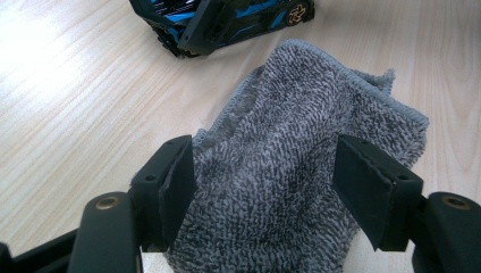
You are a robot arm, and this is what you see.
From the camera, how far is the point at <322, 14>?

In this image, the depth of the point at <322, 14> is roughly 22.4 centimetres.

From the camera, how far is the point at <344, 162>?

In this image, the depth of the point at <344, 162> is roughly 8.7 centimetres.

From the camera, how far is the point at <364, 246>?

In this image, the depth of the point at <364, 246> is roughly 12.8 centimetres.

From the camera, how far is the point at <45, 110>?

In this image, the depth of the point at <45, 110> is roughly 15.8 centimetres.

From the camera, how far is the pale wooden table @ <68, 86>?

In this image, the depth of the pale wooden table @ <68, 86> is roughly 16.8 centimetres.

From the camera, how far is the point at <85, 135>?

In this image, the depth of the point at <85, 135> is roughly 15.1 centimetres.

